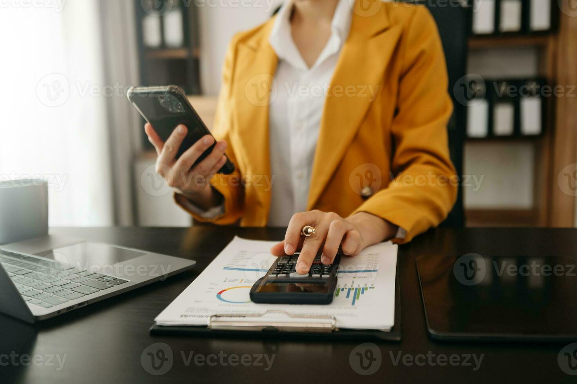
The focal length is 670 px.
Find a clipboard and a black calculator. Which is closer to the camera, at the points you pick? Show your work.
Clipboard: pixel (284, 327), depth ≈ 54.4 cm
Black calculator: pixel (296, 282), depth ≈ 60.3 cm
Depths: 54.4 < 60.3
Closer to the camera: clipboard
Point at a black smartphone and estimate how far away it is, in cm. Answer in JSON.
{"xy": [171, 116], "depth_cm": 83.6}
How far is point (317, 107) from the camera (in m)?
1.097
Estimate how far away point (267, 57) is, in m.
1.147
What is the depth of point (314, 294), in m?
0.574
